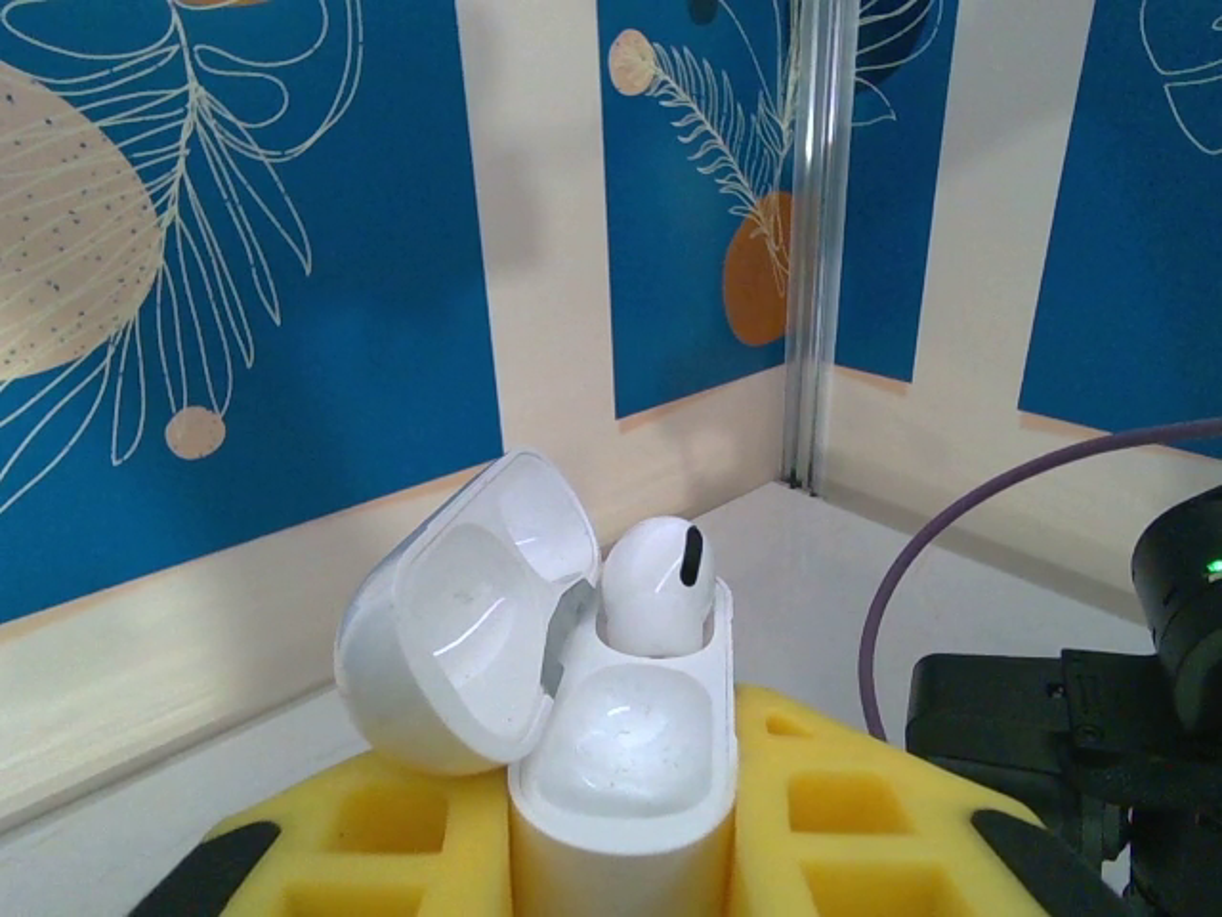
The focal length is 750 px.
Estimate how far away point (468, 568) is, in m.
0.07
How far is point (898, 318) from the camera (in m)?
0.78
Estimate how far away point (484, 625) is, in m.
0.07
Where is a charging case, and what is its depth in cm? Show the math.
Location: (478, 667)
Endpoints: (424, 521), (725, 870)
Size in pixels = √((725 - 424)² + (870 - 521)²) = 461 px
True size ≈ 4.0 cm
Distance from the camera = focal length · true size / size in pixels = 750 · 4.0 / 461 = 6.5 cm
